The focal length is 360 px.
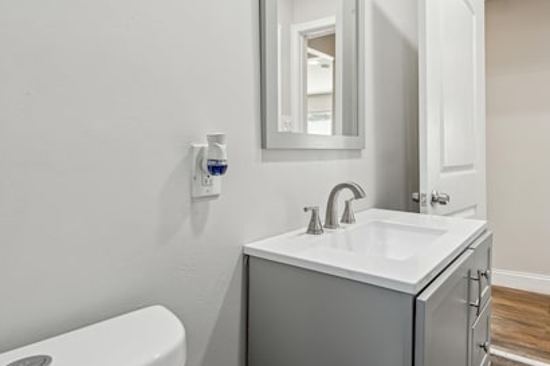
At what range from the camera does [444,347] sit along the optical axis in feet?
2.77

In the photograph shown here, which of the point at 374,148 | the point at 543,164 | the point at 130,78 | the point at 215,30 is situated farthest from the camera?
the point at 543,164

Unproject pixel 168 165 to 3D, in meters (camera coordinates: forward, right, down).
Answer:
(0.87, -0.24, -0.04)

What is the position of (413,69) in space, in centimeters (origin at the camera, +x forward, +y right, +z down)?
(210, 89, -73)

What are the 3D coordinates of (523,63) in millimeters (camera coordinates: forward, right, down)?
(2491, 1972, -944)

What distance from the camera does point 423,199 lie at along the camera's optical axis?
1.55 m

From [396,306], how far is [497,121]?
2.61 m

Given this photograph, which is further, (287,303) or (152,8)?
(287,303)

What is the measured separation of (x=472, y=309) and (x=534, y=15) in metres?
2.56

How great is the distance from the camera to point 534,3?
7.83 ft

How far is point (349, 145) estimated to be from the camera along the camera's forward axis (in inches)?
58.1

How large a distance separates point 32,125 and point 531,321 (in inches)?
108

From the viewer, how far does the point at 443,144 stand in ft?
5.30

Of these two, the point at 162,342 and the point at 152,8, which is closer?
the point at 162,342

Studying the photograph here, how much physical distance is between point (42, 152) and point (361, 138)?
46.3 inches

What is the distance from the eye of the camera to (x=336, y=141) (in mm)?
1400

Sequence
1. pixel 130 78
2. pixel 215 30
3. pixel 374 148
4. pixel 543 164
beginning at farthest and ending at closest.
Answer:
pixel 543 164 > pixel 374 148 > pixel 215 30 > pixel 130 78

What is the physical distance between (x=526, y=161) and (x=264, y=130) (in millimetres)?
2503

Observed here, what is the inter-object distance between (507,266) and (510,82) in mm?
1492

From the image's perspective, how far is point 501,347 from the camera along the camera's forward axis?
1.92 metres

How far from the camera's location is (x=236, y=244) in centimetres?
105

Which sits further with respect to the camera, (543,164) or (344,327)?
(543,164)

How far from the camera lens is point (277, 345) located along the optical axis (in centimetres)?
99
